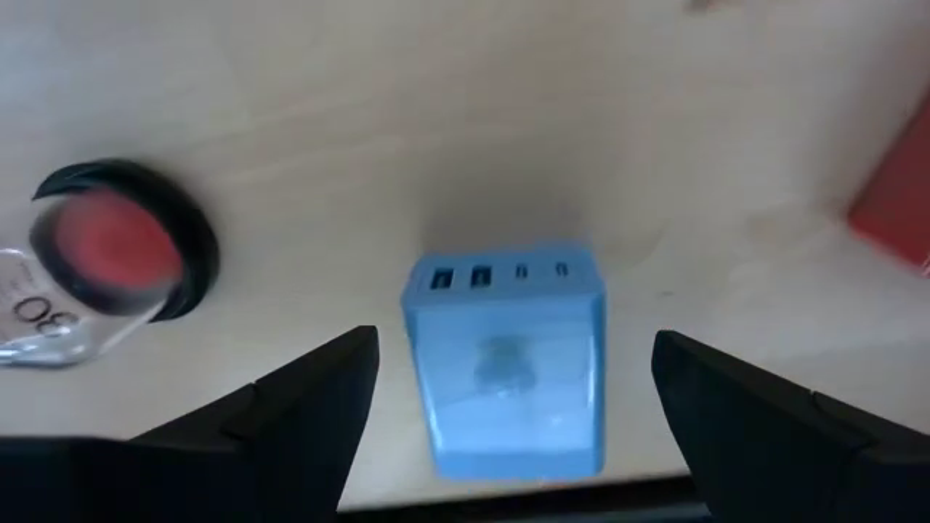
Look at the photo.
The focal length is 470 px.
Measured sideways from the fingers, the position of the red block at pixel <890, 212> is 83 millimetres to the right.
